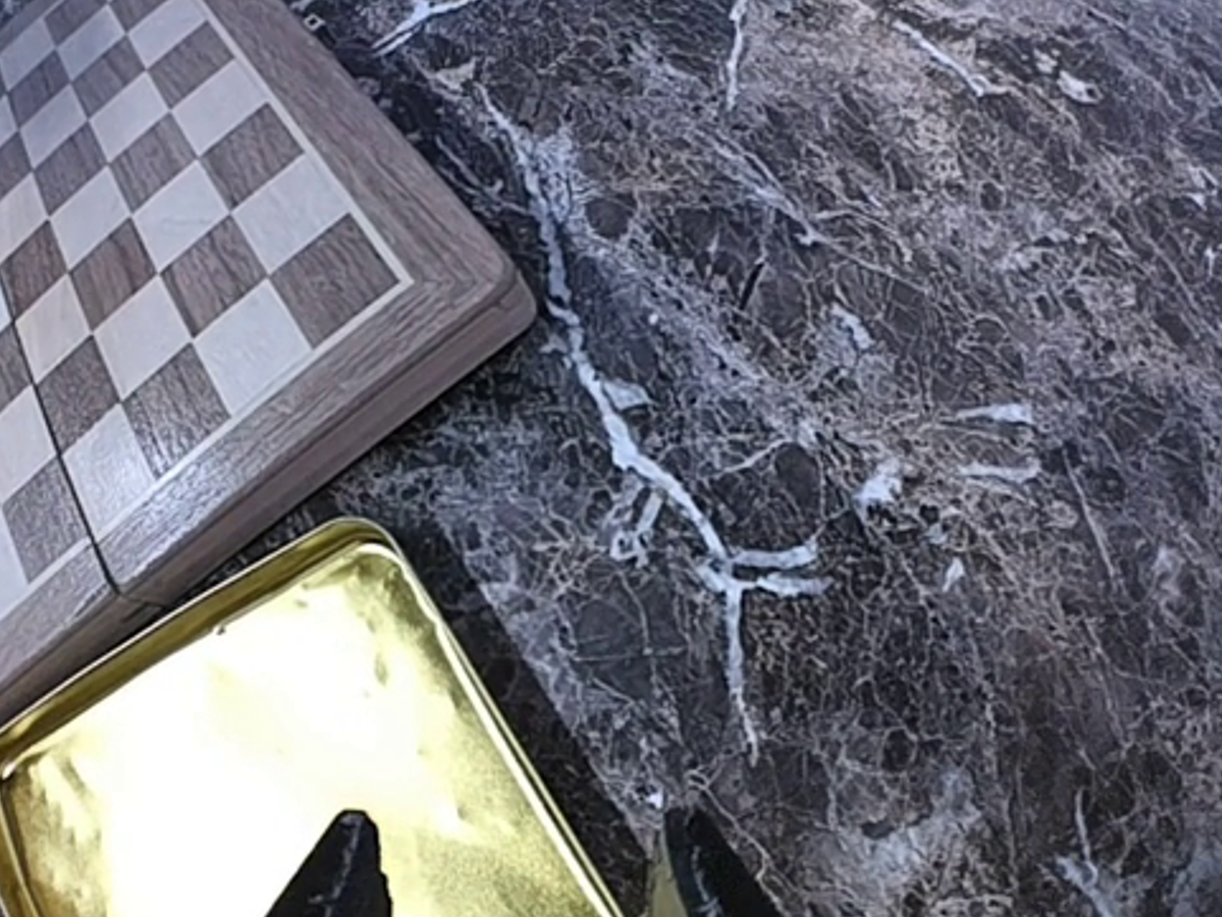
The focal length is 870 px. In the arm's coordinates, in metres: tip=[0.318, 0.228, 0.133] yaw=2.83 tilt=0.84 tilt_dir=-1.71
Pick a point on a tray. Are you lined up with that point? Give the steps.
Tray: pixel (158, 798)
Going straight down, the gripper lands at: (612, 787)
Gap right in the picture ≈ -0.132 m
Gap up in the picture ≈ -0.010 m
Picture right, in the arm's axes = (cos(yaw), sin(yaw)) = (cos(2.83), sin(2.83)) = (-0.952, 0.307)
Picture up, in the arm's axes = (-sin(yaw), cos(yaw)) = (-0.307, -0.952)
Move = gap right · picture right + gap up · picture up = -0.132 · (-0.952, 0.307) + (-0.010) · (-0.307, -0.952) = (0.129, -0.031) m
Target = tip + move = (0.318, 0.228) + (0.129, -0.031) = (0.447, 0.197) m
Length of the move = √(0.129² + (-0.031)²) = 0.133 m
Lined up (within 0.02 m)? 0.133 ≥ 0.02, so no
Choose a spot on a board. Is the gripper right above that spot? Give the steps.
Board: pixel (174, 278)
Going straight down, the gripper lands at: (612, 787)
Gap right in the picture ≈ -0.127 m
Gap up in the picture ≈ 0.145 m
Picture right, in the arm's axes = (cos(yaw), sin(yaw)) = (cos(2.83), sin(2.83)) = (-0.952, 0.307)
Picture up, in the arm's axes = (-sin(yaw), cos(yaw)) = (-0.307, -0.952)
Move = gap right · picture right + gap up · picture up = -0.127 · (-0.952, 0.307) + 0.145 · (-0.307, -0.952) = (0.076, -0.177) m
Target = tip + move = (0.318, 0.228) + (0.076, -0.177) = (0.394, 0.051) m
Length of the move = √(0.076² + (-0.177)²) = 0.193 m
Lined up (within 0.02 m)? 0.193 ≥ 0.02, so no
